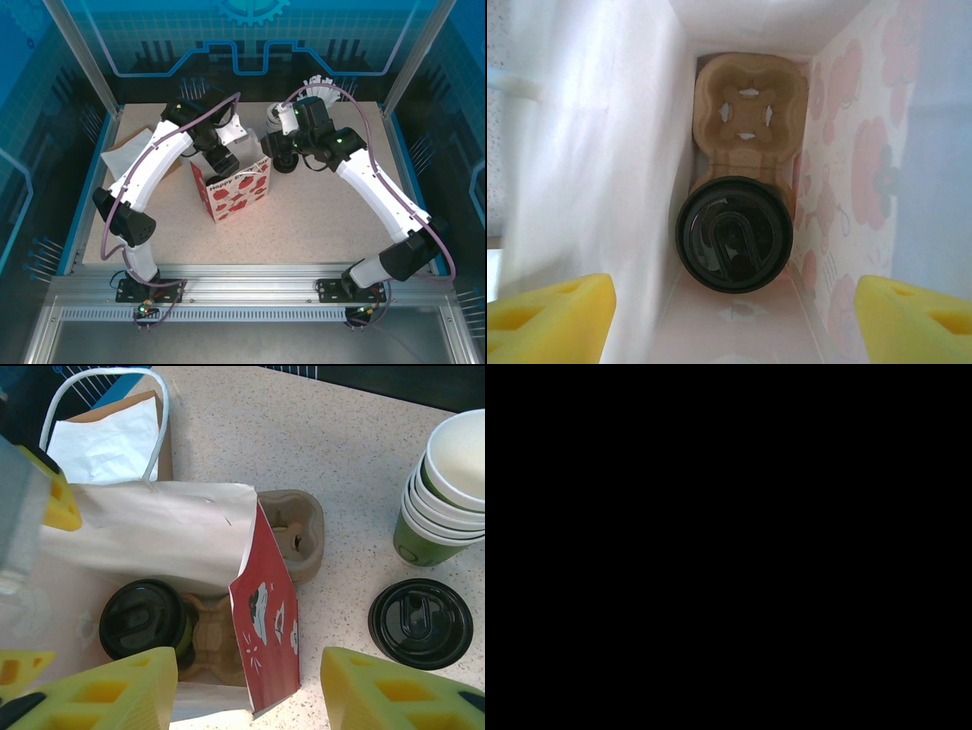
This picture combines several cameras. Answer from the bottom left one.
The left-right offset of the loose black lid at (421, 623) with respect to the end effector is 0.18 m to the right.
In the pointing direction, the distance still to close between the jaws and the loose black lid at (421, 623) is 0.18 m.
